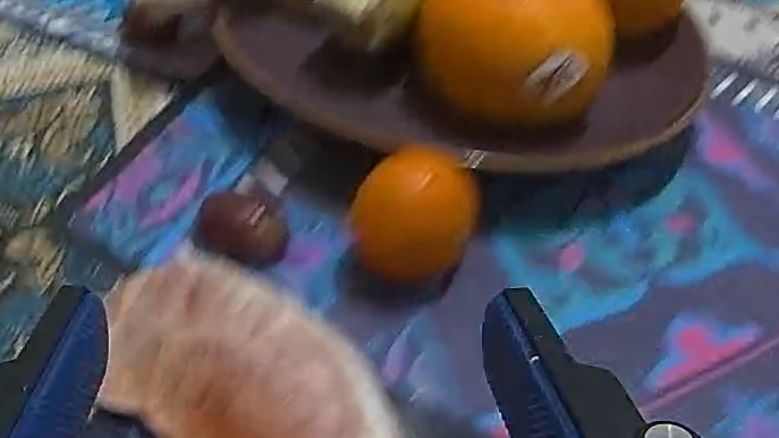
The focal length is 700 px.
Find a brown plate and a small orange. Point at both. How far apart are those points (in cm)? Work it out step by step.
Brown plate: at (370, 102), depth ≈ 22.7 cm
Small orange: at (414, 210), depth ≈ 16.7 cm
Gap across the image ≈ 2.9 cm
Depth gap = 22.7 − 16.7 = 6.0 cm
Distance = √(gap across the image² + depth gap²) = √(2.9² + 6.0²) = 6.7 cm
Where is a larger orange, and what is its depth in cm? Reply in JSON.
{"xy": [515, 31], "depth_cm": 19.1}
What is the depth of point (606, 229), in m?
0.195
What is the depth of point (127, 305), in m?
0.161
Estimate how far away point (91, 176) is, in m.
0.214
